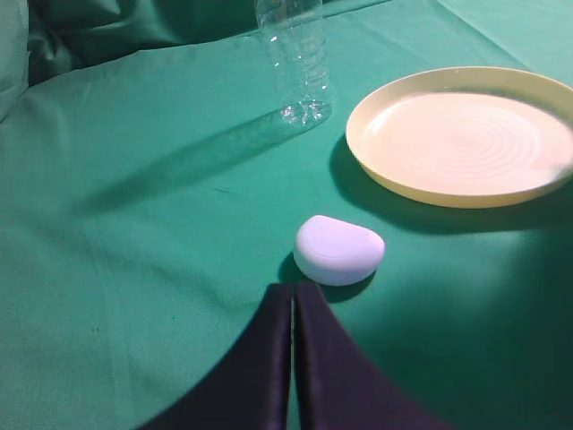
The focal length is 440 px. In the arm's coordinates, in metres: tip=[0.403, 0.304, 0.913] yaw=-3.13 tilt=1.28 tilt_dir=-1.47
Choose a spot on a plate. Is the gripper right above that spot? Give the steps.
Plate: pixel (461, 134)
Spot straight below the gripper: below the picture
Offset right in the picture ≈ 0.112 m
Offset up in the picture ≈ 0.246 m
Picture right, in the arm's axes = (cos(yaw), sin(yaw)) = (cos(-3.13), sin(-3.13)) = (-1.000, -0.012)
Picture up, in the arm's axes = (-sin(yaw), cos(yaw)) = (0.012, -1.000)
Move = offset right × picture right + offset up × picture up = 0.112 × (-1.000, -0.012) + 0.246 × (0.012, -1.000) = (-0.109, -0.247) m
Target = tip + move = (0.403, 0.304) + (-0.109, -0.247) = (0.294, 0.057) m
Length of the move = √((-0.109)² + (-0.247)²) = 0.270 m
Lined up (within 0.02 m)? 0.270 ≥ 0.02, so no
